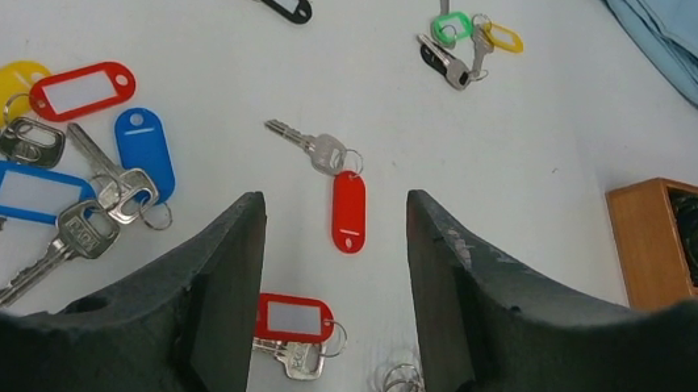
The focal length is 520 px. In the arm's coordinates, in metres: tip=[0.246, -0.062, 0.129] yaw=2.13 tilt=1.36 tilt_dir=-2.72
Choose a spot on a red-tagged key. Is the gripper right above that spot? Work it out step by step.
Red-tagged key: at (66, 96)
Spot straight below the gripper: (201, 271)
Gap right in the picture: about -0.074 m
Gap up in the picture: about 0.072 m
Picture right, in the arm's axes = (cos(yaw), sin(yaw)) = (cos(2.13), sin(2.13)) = (-0.531, 0.848)
Picture up, in the arm's axes = (-sin(yaw), cos(yaw)) = (-0.848, -0.531)
Move = gap right * picture right + gap up * picture up = -0.074 * (-0.531, 0.848) + 0.072 * (-0.848, -0.531) = (-0.022, -0.101) m
New position = tip + move = (0.246, -0.062) + (-0.022, -0.101) = (0.224, -0.163) m
Distance to move = sqrt((-0.022)^2 + (-0.101)^2) = 0.103 m
Lined up (within 0.02 m)? 0.103 >= 0.02, so no
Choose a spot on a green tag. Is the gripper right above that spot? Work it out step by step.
Green tag: at (448, 28)
Spot straight below the gripper: (201, 271)
Gap right in the picture: about 0.173 m
Gap up in the picture: about 0.203 m
Picture right, in the arm's axes = (cos(yaw), sin(yaw)) = (cos(2.13), sin(2.13)) = (-0.531, 0.848)
Picture up, in the arm's axes = (-sin(yaw), cos(yaw)) = (-0.848, -0.531)
Move = gap right * picture right + gap up * picture up = 0.173 * (-0.531, 0.848) + 0.203 * (-0.848, -0.531) = (-0.264, 0.039) m
New position = tip + move = (0.246, -0.062) + (-0.264, 0.039) = (-0.018, -0.023) m
Distance to move = sqrt((-0.264)^2 + 0.039^2) = 0.267 m
Lined up (within 0.02 m)? 0.267 >= 0.02, so no
